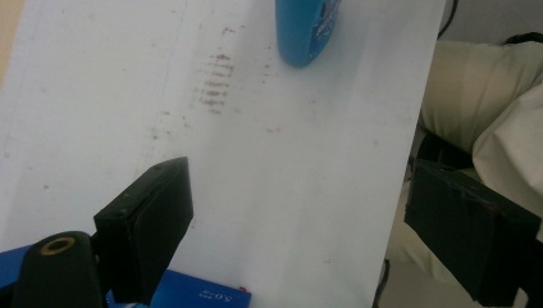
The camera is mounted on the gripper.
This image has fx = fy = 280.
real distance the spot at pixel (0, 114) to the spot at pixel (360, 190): 0.45 m
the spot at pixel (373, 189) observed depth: 0.31 m
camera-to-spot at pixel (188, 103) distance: 0.33 m
